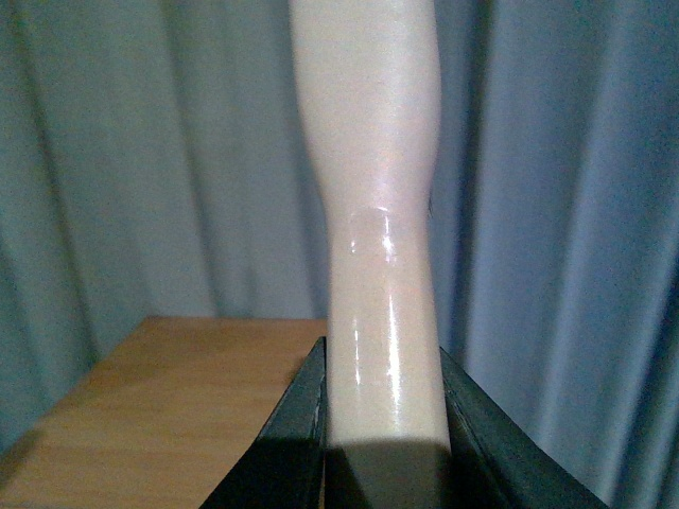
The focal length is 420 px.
Give me the depth of the beige brush handle @ (371, 159).
=> 9.2 cm
How far off is the spot at (590, 95) from whoever took this picture?
=> 51.3 cm
Which one is less deep in the scene, the spot at (399, 207) or the spot at (193, 159)?
=> the spot at (399, 207)
which is nearer, the spot at (364, 95) or the spot at (172, 95)
=> the spot at (364, 95)
